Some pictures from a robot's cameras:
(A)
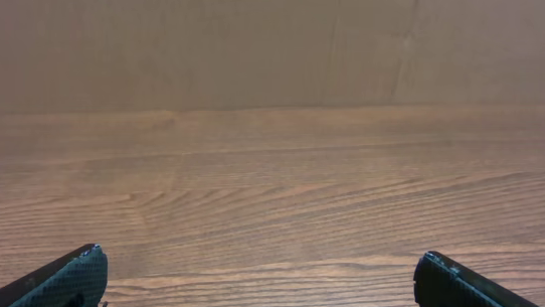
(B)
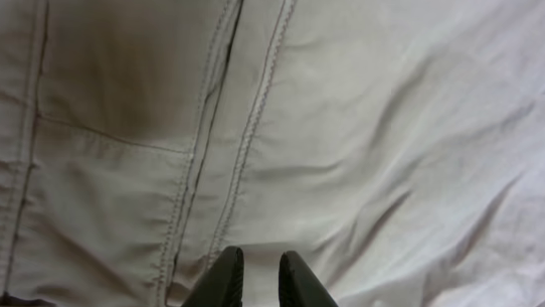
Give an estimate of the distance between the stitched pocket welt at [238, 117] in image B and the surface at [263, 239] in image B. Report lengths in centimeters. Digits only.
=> 5.9
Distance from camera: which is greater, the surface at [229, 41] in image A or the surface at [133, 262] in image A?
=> surface at [229, 41] in image A
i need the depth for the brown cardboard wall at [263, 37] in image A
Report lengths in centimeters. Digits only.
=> 55.2
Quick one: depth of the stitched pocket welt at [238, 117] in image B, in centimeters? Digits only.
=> 13.0
